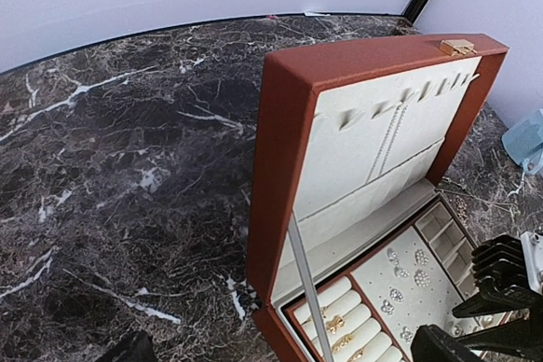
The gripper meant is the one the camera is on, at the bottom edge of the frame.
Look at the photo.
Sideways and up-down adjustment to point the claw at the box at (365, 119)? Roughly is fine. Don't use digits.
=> right by four centimetres / up by five centimetres
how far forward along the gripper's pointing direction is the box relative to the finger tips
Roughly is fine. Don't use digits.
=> eleven centimetres
